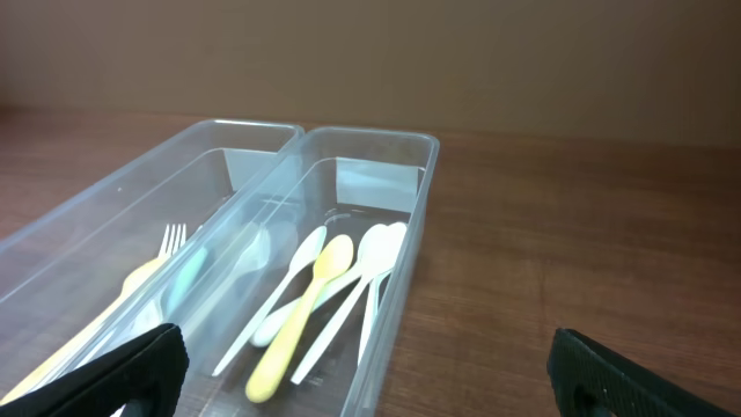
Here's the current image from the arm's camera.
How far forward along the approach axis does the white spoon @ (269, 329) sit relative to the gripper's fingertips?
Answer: About 153 mm along the axis.
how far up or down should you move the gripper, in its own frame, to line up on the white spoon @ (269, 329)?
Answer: You'd move 137 mm down.
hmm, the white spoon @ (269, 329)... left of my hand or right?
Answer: Hmm, left.
